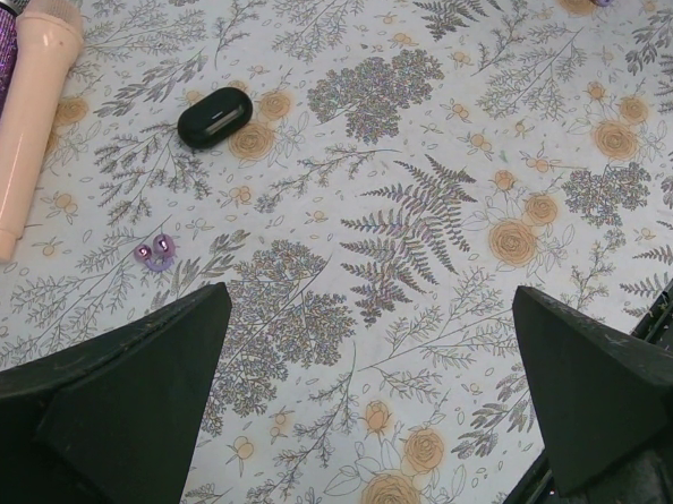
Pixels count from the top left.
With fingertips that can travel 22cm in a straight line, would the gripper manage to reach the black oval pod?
no
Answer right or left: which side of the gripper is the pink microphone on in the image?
left
